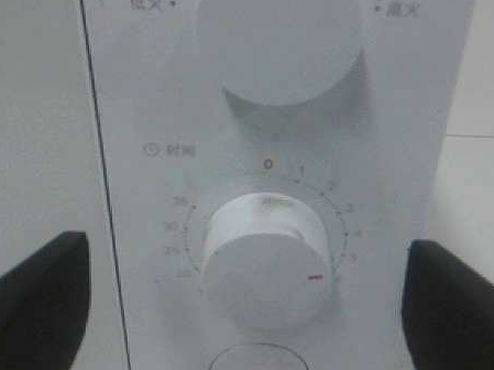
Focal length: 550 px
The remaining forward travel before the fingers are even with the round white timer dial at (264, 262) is 1.0in.
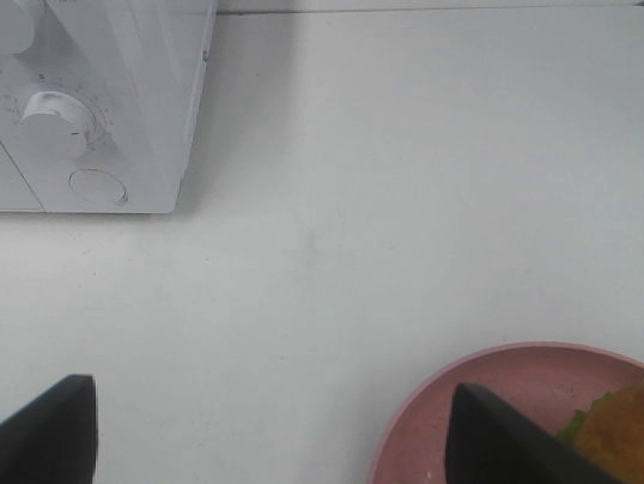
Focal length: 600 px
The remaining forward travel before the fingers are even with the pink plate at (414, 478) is 6.2in.
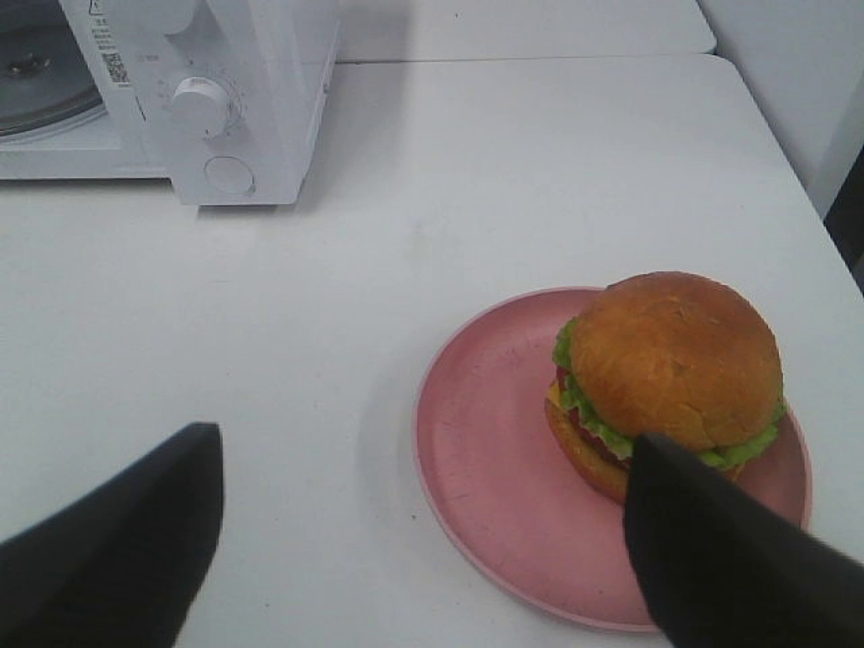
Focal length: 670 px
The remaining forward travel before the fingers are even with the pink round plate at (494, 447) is 9.0in.
